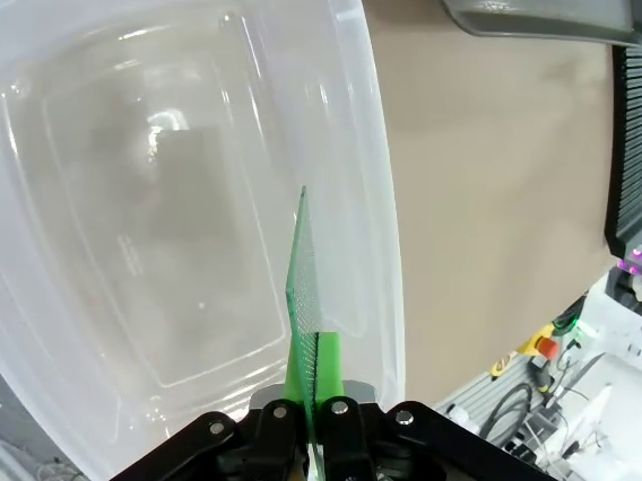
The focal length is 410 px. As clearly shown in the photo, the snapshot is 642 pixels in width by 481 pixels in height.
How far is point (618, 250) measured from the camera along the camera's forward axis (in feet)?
1.81

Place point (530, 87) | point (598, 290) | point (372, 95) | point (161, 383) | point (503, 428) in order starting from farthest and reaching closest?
1. point (503, 428)
2. point (598, 290)
3. point (530, 87)
4. point (161, 383)
5. point (372, 95)

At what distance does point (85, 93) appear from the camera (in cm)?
20.9

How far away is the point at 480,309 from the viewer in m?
0.46

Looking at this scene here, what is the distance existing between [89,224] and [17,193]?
0.178 feet

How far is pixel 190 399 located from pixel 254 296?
0.11 metres

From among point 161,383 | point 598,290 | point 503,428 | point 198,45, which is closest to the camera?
point 198,45

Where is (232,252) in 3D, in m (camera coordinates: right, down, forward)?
(-0.064, 0.009, 0.291)

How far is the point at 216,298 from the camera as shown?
298mm

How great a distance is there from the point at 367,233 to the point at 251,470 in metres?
0.16

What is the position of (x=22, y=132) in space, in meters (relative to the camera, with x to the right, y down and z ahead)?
(-0.182, -0.067, 0.197)

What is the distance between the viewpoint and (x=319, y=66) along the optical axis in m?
0.21

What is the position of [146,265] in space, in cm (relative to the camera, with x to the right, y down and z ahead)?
(-12.0, 1.7, 26.5)

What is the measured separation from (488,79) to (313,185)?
21.1 centimetres

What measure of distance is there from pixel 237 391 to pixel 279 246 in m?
0.14

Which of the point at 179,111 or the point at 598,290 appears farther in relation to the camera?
the point at 598,290

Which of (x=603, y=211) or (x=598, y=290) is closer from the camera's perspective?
(x=603, y=211)

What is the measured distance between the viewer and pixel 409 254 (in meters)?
0.37

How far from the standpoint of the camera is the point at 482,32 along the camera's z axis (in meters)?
0.30

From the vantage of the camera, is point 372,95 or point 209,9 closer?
point 372,95

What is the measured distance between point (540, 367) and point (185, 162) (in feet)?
3.03

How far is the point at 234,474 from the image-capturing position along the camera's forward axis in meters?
0.10

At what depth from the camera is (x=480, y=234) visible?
410 millimetres
